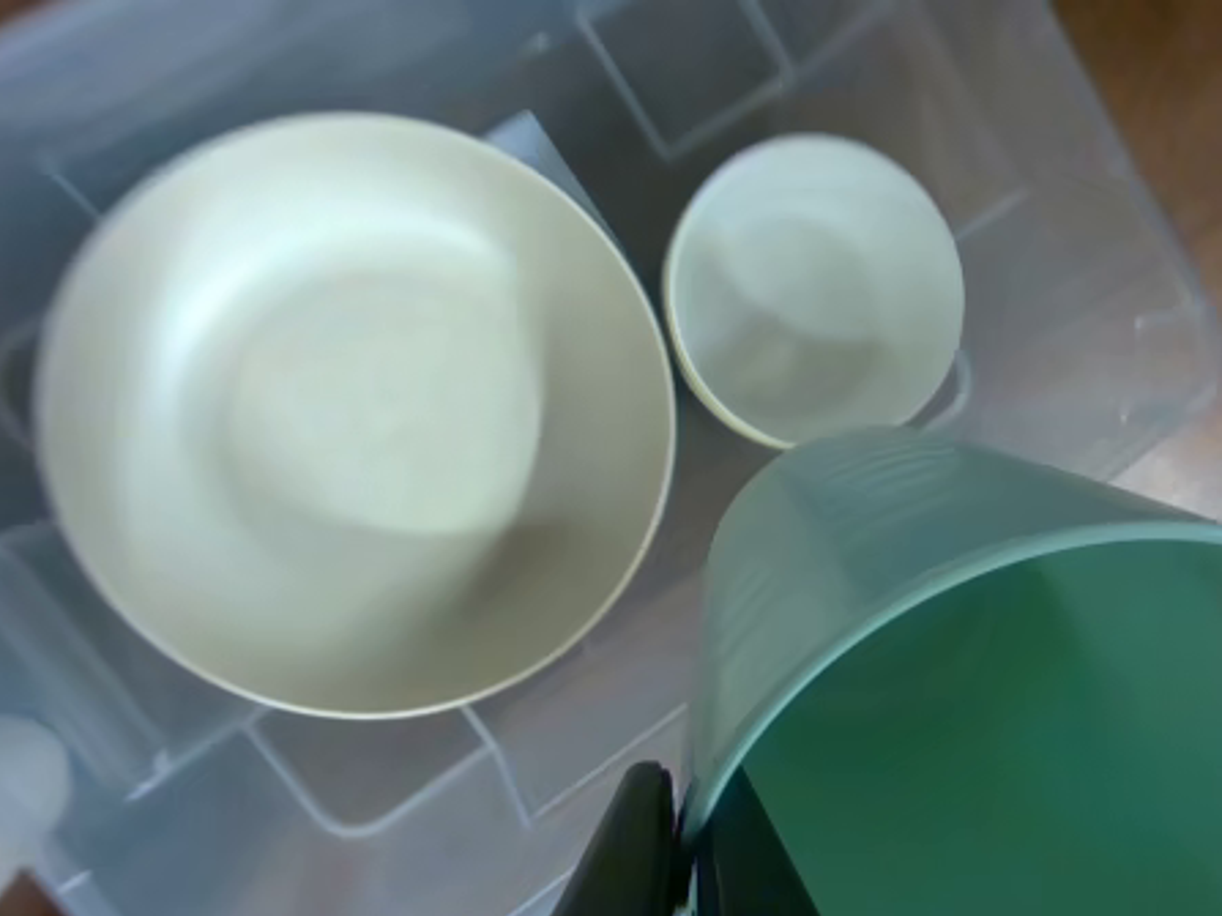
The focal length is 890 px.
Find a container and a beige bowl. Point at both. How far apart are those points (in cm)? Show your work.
Container: pixel (282, 846), depth: about 36.5 cm
Beige bowl: pixel (354, 381), depth: about 34.0 cm
Difference in the image plane: about 19.3 cm
Depth difference = 36.5 - 34.0 = 2.5 cm
Straight-line distance = sqrt(difference in the image plane^2 + depth difference^2) = sqrt(19.3^2 + 2.5^2) = 19.5 cm
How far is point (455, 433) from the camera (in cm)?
35.1
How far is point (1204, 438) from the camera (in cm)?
46.1
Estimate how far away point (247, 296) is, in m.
0.32
